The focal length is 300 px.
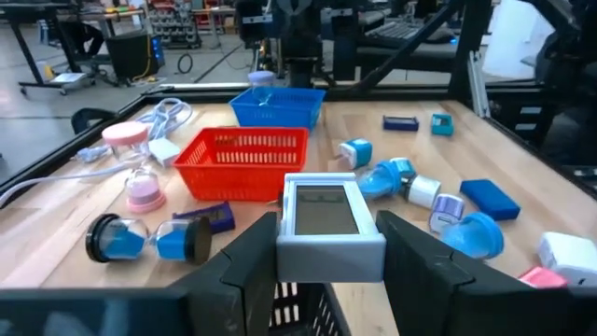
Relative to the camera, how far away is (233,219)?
1.063 feet

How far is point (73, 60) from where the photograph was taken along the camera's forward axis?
12.412 ft

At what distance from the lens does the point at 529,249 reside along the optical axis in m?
0.294

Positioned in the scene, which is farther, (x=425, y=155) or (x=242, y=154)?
(x=425, y=155)

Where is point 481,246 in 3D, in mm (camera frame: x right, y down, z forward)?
(160, 67, 265)

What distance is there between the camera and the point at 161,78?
4069mm

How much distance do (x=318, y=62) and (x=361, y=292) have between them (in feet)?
1.763

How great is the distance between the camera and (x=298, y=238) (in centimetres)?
9.2

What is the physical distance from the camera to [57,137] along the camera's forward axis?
2.599 m

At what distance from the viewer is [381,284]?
265 mm

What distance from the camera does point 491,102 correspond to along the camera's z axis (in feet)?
2.274

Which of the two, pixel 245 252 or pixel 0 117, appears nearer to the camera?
pixel 245 252

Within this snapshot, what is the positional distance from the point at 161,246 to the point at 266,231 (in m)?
0.229

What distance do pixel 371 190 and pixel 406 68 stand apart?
691 mm

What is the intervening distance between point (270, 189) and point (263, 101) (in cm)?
24.5

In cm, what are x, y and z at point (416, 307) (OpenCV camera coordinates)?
(2.9, 3.4, 7.4)

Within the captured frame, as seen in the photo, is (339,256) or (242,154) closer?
(339,256)

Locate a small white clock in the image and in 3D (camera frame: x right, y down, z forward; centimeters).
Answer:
(325, 224), at (0.8, 1.8, 10.1)
